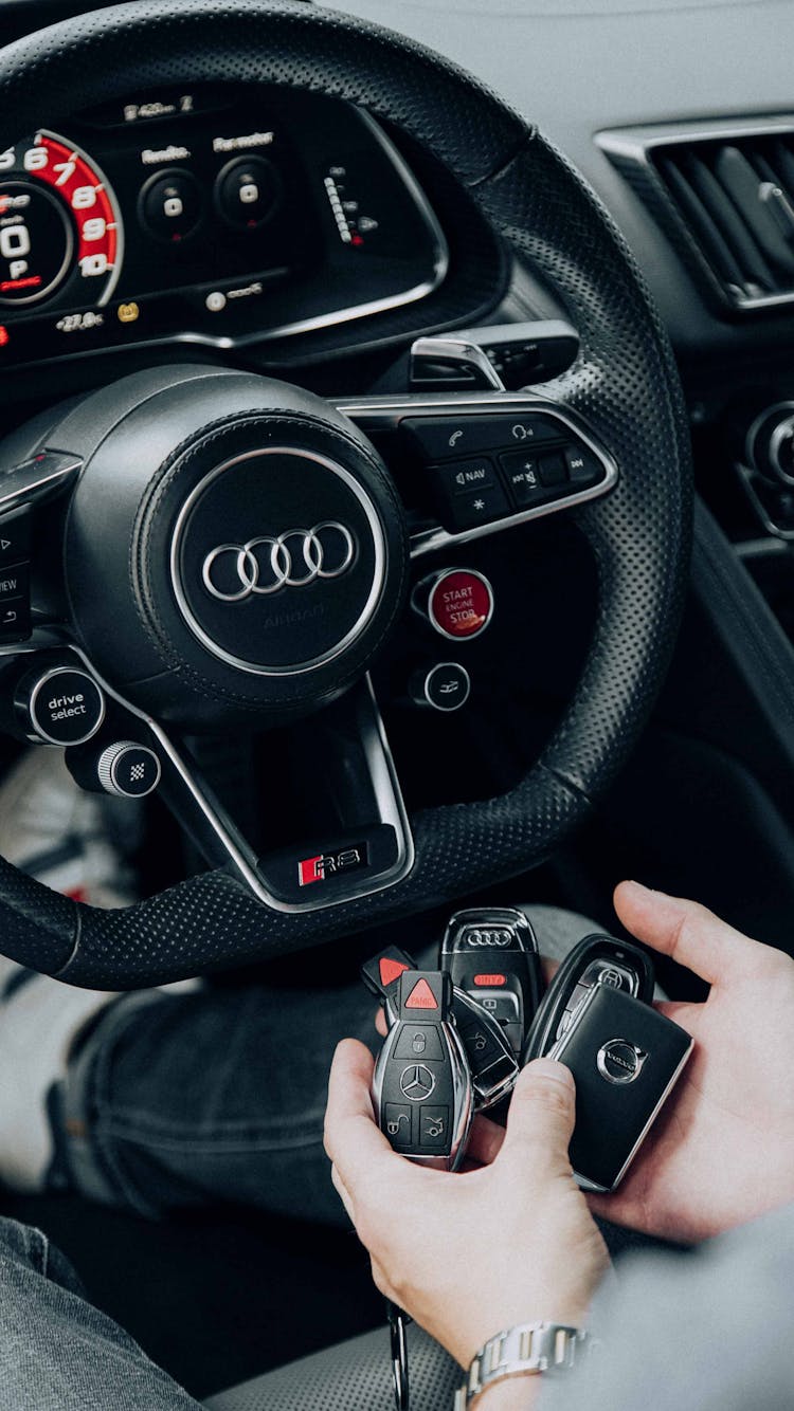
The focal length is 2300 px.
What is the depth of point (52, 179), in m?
0.951
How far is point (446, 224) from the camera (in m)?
1.020
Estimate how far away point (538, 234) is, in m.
0.925
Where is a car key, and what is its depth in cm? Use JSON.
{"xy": [617, 1080], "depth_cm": 87.0}
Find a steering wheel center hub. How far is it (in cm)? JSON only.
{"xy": [229, 546], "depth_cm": 84.0}
